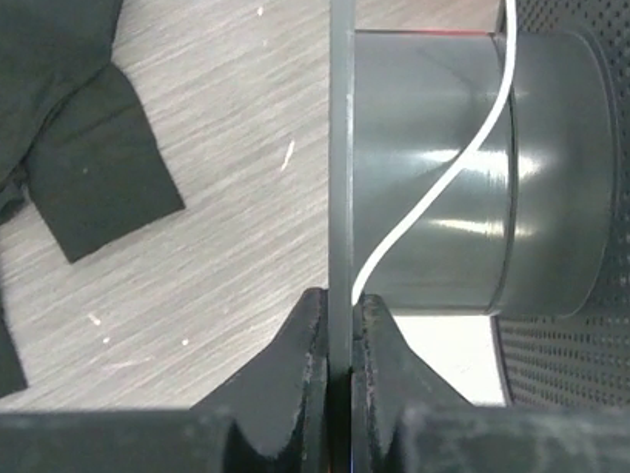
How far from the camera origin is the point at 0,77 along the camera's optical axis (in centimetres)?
49.5

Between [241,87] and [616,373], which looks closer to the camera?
[616,373]

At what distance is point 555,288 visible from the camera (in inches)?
6.25

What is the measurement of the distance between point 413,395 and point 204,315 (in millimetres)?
423

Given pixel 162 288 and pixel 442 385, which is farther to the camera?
pixel 162 288

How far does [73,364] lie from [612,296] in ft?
1.390

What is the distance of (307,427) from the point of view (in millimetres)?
81

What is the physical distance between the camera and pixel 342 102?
0.341 feet

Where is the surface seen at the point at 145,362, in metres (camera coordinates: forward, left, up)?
(0.489, 0.122, -0.091)

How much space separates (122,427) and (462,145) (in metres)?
0.129

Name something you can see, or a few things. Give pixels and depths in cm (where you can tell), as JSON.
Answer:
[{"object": "spool", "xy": [621, 156], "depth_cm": 14.3}, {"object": "hub", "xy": [421, 125], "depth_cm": 15.2}, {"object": "cable", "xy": [449, 176]}]

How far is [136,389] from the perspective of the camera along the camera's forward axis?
48.5 centimetres

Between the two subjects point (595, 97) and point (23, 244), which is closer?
point (595, 97)

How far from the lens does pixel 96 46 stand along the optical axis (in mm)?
486

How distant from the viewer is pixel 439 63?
0.521ft

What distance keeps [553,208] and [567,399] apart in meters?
0.049

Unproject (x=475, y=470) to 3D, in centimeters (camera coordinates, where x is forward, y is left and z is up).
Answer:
(3.2, -0.8, -1.1)

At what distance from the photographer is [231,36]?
0.535m
